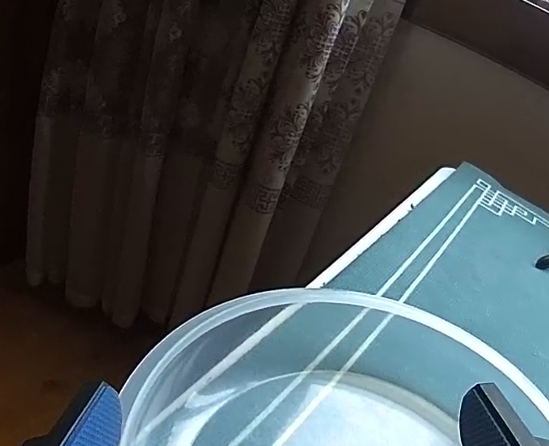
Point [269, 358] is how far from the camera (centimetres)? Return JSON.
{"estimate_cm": 25.1}
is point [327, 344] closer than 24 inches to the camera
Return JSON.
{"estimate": true}
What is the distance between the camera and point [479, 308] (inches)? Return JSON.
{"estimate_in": 13.6}
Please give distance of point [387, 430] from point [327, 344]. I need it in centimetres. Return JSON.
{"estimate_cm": 6.1}
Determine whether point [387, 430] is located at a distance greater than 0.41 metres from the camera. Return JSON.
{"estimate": false}
